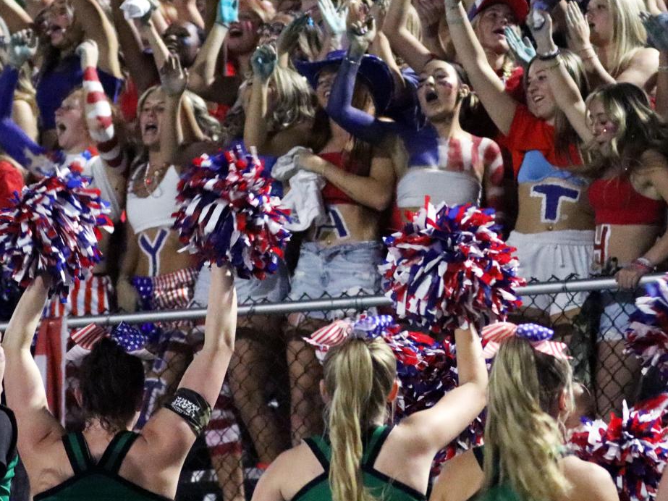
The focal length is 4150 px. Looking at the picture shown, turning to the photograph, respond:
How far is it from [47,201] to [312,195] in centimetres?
379

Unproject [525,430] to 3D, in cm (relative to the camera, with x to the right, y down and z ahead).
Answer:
(41, 38, 884)

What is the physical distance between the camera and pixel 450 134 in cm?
1445

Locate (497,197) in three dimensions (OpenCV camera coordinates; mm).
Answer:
(568, -185, 14426)

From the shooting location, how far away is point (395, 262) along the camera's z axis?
34.1 ft

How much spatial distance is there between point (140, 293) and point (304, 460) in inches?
222

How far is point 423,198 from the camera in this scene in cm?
1404

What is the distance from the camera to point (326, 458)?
31.0 ft

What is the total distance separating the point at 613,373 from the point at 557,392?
3.64 metres

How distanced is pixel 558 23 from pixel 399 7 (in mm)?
782

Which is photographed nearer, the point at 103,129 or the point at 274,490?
the point at 274,490

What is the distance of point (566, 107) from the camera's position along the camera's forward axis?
13768 mm

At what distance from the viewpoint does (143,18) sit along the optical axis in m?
17.2

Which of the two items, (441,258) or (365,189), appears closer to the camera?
(441,258)

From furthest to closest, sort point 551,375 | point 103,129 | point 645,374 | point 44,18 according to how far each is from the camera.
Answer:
point 44,18
point 103,129
point 645,374
point 551,375

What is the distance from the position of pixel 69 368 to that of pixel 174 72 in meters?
1.76

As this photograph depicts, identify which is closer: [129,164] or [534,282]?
[534,282]

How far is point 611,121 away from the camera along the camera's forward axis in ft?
43.9

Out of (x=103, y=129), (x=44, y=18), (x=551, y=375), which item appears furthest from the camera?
(x=44, y=18)

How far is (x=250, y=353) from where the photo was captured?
13918mm

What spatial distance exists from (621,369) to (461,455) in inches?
137

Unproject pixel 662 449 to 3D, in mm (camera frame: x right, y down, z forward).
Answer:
(759, 459, 9593)

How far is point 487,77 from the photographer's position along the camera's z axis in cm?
1462
